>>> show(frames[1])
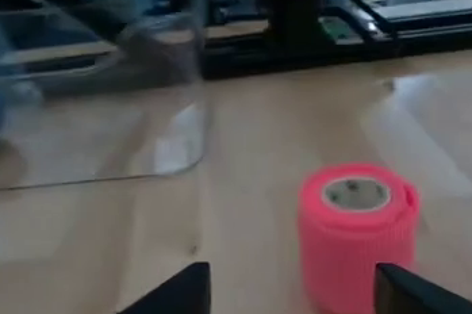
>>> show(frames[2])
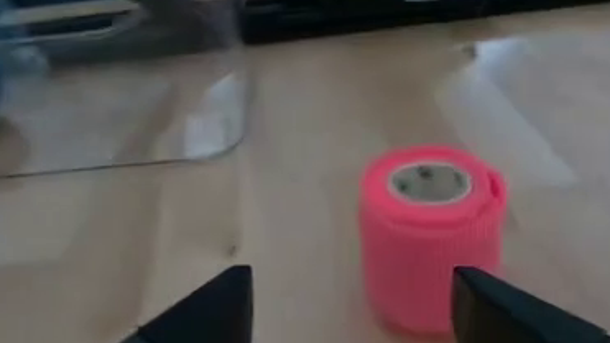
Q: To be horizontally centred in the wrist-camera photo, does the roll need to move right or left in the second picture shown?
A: Left
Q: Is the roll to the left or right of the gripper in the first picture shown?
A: Right
